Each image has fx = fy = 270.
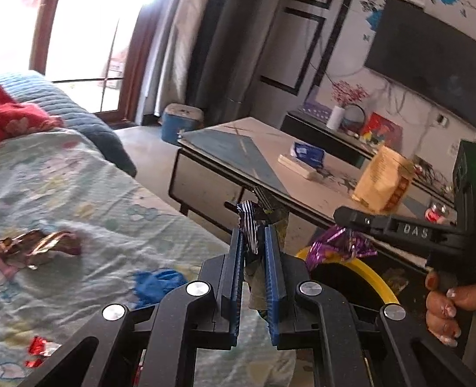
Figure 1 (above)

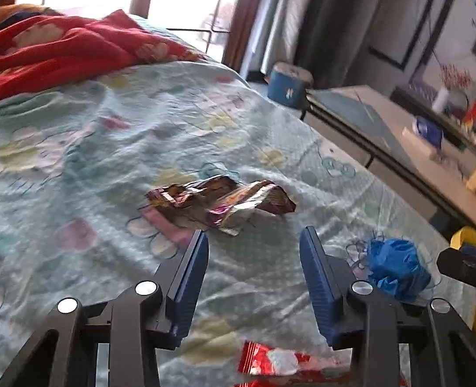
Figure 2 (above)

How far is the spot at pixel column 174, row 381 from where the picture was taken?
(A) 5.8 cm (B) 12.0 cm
(B) 12.0 cm
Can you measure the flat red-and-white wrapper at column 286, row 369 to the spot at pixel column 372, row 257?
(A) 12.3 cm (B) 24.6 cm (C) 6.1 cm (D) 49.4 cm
(A) 12.3 cm
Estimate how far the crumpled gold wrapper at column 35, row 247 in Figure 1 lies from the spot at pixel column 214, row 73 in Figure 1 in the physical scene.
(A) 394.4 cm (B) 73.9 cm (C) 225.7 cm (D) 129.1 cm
(C) 225.7 cm
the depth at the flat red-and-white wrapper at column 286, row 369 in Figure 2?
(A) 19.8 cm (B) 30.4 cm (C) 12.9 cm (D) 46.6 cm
(C) 12.9 cm
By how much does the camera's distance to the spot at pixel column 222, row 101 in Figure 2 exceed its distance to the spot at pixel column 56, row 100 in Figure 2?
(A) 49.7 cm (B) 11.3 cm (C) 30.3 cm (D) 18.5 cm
(B) 11.3 cm
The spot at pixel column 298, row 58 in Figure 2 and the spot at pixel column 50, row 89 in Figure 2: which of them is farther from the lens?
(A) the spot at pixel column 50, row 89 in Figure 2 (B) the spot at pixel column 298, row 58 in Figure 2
(B) the spot at pixel column 298, row 58 in Figure 2
